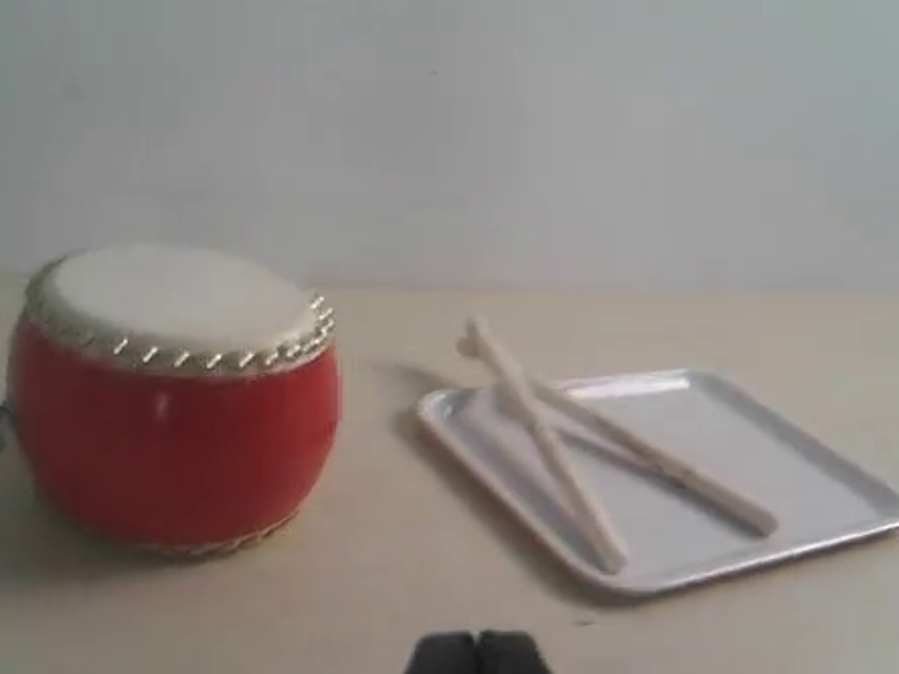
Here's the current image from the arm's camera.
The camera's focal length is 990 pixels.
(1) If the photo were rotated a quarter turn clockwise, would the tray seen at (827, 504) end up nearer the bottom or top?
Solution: bottom
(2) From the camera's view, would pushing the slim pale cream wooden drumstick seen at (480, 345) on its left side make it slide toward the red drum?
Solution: no
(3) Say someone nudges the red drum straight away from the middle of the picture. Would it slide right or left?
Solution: left
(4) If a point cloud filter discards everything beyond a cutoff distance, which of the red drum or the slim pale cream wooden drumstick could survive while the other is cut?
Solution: the red drum
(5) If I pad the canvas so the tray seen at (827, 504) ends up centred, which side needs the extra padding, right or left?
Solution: right
